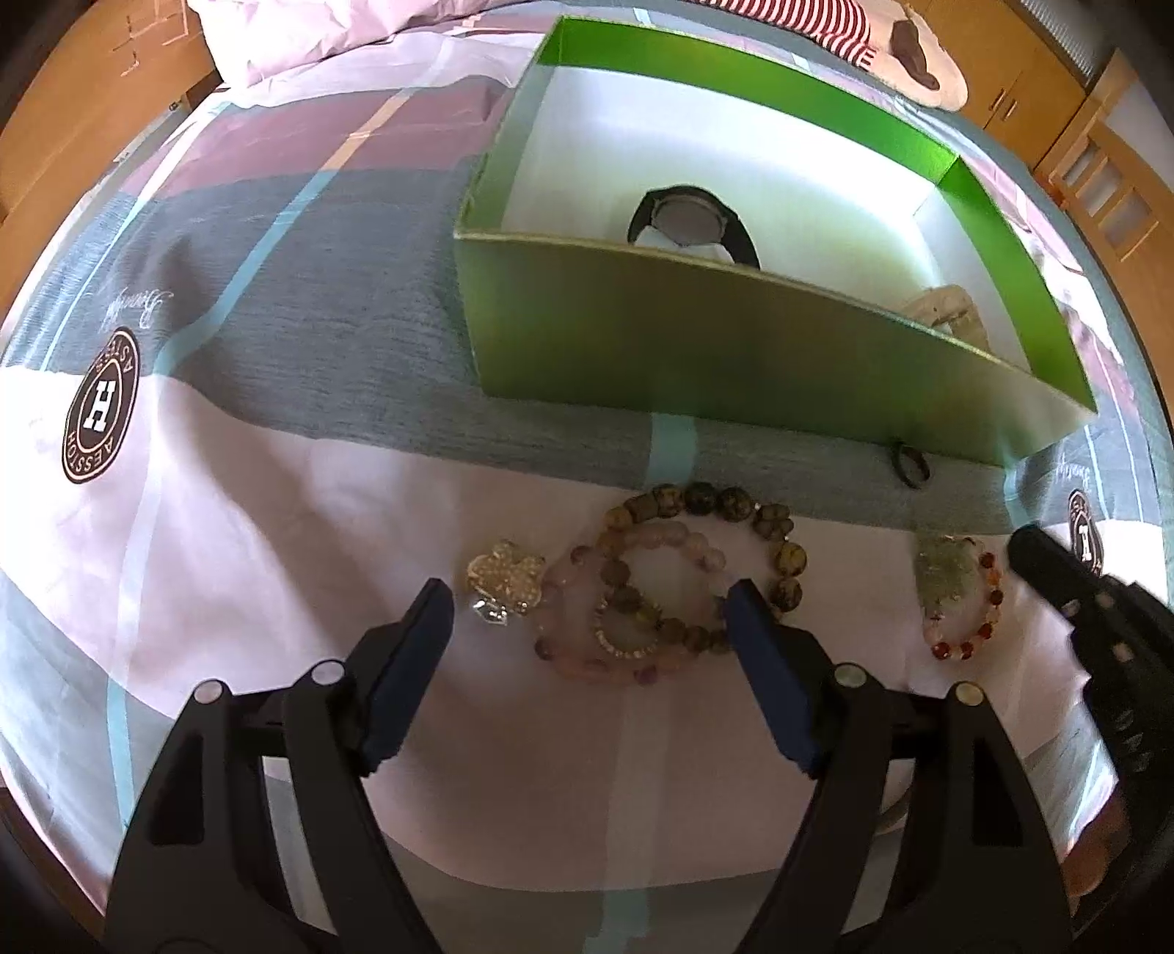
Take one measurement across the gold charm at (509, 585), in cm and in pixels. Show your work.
True span ≈ 2.0 cm
Opposite edges: (488, 553), (527, 612)
Apparent span = √((527 - 488)² + (612 - 553)²) = 71 px
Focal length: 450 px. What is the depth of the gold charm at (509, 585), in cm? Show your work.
Depth = focal length × true span / apparent span = 450 × 2.0 / 71 = 12.7 cm
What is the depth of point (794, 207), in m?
0.210
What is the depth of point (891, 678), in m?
0.129
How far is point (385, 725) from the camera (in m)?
0.067
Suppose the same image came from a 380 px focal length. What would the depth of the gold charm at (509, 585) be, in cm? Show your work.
Depth = focal length × true span / apparent span = 380 × 2.0 / 71 = 10.7 cm
